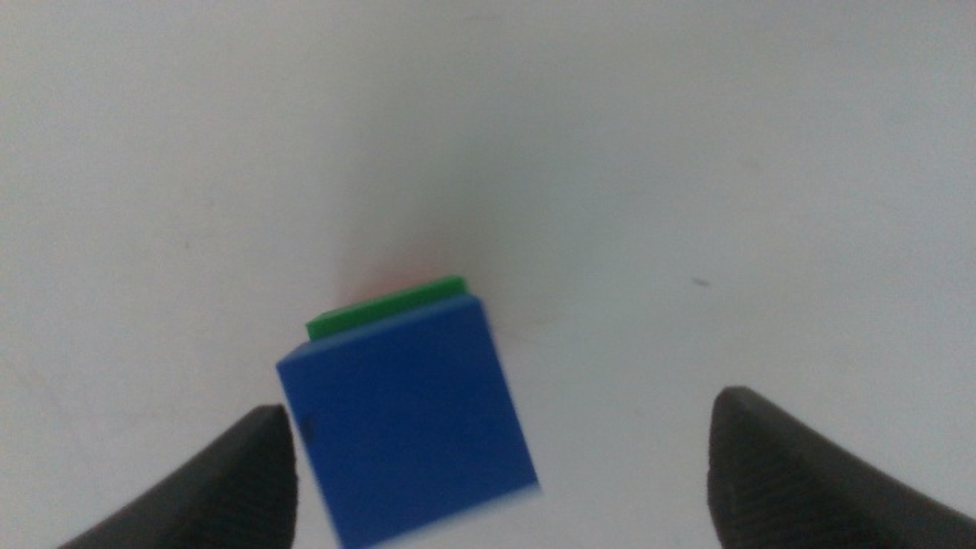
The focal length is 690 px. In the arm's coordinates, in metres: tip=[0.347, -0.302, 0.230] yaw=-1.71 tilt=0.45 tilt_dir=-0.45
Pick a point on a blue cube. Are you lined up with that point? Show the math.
Blue cube: pixel (407, 420)
Where the gripper would land: (469, 391)
Offset right in the image ~ -0.018 m
Offset up in the image ~ -0.007 m
Image right, in the arm's axes = (cos(yaw), sin(yaw)) = (cos(-1.71), sin(-1.71)) = (-0.139, -0.990)
Image up, in the arm's axes = (-sin(yaw), cos(yaw)) = (0.990, -0.139)
Move = offset right * image right + offset up * image up = -0.018 * (-0.139, -0.990) + (-0.007) * (0.990, -0.139) = (-0.004, 0.019) m
Goal = tip + move = (0.347, -0.302) + (-0.004, 0.019) = (0.343, -0.283) m
Length of the move = sqrt((-0.004)**2 + 0.019**2) = 0.019 m
Lined up (within 0.02 m)? 0.019 < 0.02, so yes
